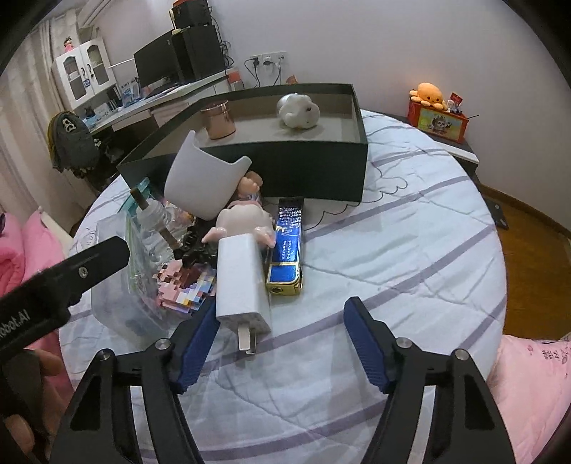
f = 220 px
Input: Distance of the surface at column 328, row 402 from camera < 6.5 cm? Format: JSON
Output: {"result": false}
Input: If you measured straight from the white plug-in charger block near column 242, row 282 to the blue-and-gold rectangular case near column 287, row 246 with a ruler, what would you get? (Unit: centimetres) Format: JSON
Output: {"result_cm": 4.7}
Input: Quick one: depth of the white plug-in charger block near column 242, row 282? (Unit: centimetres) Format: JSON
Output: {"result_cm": 11.0}
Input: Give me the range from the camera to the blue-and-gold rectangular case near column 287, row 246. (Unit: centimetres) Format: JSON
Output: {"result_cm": 14.6}
